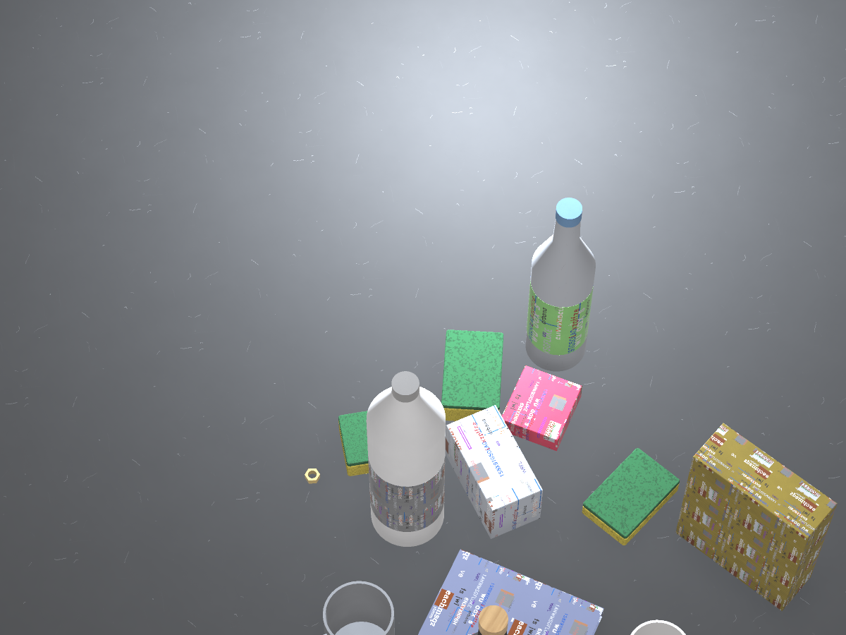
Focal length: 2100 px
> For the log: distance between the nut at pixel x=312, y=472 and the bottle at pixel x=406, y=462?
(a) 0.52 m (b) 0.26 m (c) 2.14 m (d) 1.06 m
b
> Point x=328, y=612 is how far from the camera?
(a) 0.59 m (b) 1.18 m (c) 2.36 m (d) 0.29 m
c
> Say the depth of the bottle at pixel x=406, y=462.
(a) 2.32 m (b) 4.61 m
a
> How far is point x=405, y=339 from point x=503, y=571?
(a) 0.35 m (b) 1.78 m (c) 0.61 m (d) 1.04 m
a
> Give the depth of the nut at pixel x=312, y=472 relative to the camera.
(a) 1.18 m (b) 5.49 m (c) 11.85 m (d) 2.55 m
d
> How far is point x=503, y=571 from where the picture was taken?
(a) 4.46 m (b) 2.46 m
b
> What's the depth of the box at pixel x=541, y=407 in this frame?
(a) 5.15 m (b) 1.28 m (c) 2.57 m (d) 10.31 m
c
